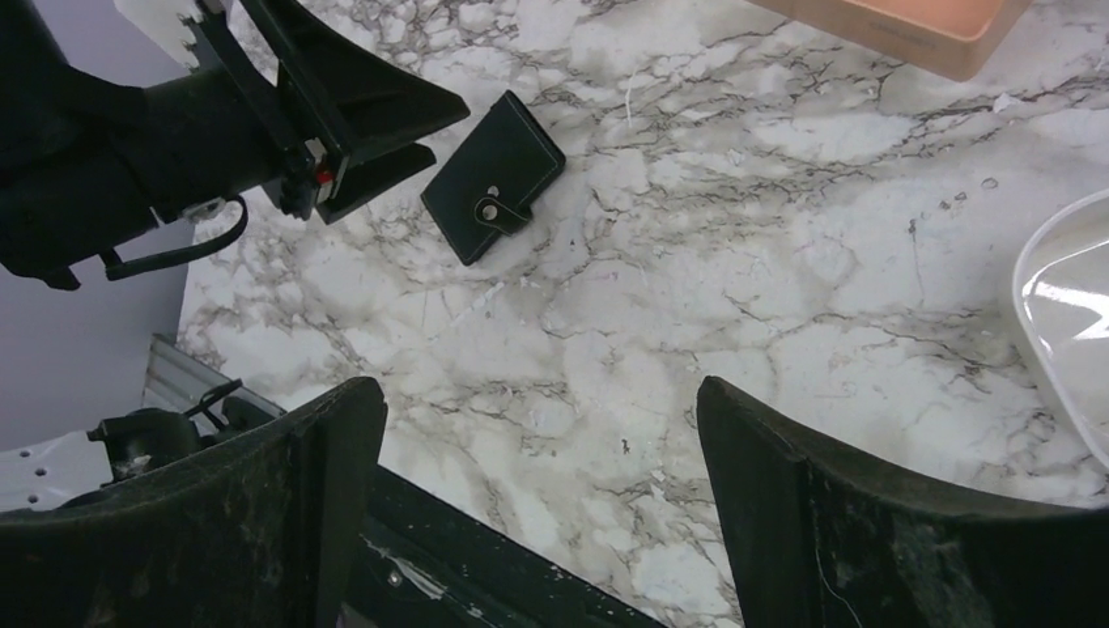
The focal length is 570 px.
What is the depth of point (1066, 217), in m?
0.189
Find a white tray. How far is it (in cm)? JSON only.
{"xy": [1057, 291], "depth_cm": 24.3}
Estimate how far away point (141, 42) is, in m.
0.610
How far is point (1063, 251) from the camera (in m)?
0.242
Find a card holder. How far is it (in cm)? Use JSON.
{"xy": [506, 164], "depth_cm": 39.2}
